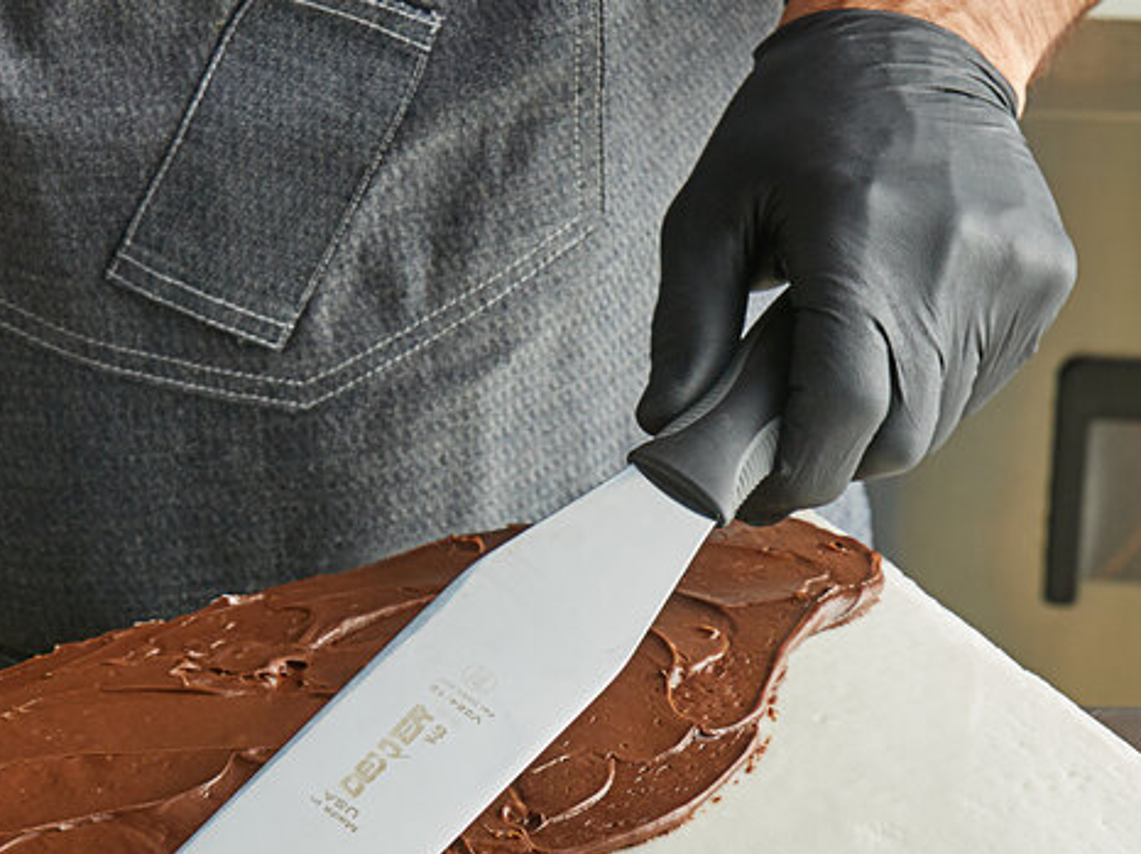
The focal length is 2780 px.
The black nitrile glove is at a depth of 0.765 meters.
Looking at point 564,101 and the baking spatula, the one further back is point 564,101.
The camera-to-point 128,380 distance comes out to 0.864 meters.
